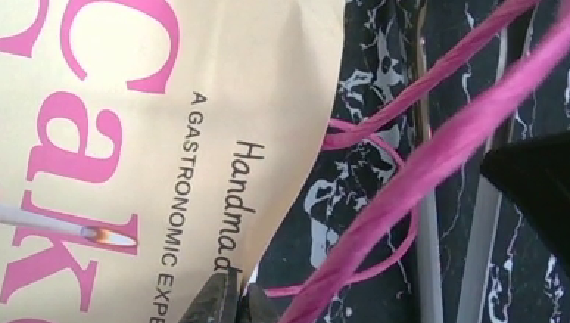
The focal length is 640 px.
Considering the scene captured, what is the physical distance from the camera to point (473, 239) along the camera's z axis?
0.392 meters

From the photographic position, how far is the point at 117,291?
0.163 metres

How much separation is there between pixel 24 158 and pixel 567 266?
203 mm

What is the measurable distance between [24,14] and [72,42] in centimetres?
1.3

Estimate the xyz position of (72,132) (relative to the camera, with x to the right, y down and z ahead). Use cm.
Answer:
(-5.5, -0.7, 16.3)

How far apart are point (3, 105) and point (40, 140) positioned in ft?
0.041

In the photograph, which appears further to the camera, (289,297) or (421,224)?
(421,224)

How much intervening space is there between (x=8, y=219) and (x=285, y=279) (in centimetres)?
19.1

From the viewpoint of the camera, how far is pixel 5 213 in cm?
15.7

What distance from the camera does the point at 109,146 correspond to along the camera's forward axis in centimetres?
16.4

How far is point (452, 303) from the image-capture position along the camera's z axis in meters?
0.385

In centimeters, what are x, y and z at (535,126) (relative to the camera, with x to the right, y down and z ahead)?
(15.8, -2.1, 41.8)

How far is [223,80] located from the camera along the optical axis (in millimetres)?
168

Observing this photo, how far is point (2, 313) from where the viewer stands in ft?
0.503

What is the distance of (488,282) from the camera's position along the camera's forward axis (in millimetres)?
399

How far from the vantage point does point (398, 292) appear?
0.364m

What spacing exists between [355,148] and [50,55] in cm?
21.3

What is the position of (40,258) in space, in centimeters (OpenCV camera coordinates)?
(-6.3, 2.5, 15.9)

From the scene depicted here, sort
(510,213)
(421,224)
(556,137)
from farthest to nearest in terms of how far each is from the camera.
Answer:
(510,213) > (421,224) > (556,137)

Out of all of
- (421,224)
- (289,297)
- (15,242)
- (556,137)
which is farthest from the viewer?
(421,224)

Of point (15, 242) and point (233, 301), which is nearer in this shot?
point (233, 301)

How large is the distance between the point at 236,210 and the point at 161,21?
0.054 meters

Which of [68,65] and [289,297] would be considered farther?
[289,297]
